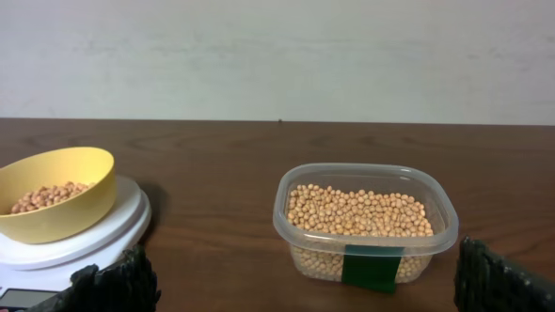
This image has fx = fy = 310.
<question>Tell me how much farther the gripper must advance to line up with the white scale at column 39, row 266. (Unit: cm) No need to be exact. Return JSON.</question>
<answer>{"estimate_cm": 14}</answer>
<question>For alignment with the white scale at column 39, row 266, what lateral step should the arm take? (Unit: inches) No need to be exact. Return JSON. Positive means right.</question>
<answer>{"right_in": -9}</answer>
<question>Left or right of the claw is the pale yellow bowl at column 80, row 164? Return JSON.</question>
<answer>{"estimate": "left"}</answer>
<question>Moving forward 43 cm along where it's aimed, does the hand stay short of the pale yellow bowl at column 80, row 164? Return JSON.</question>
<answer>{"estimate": false}</answer>
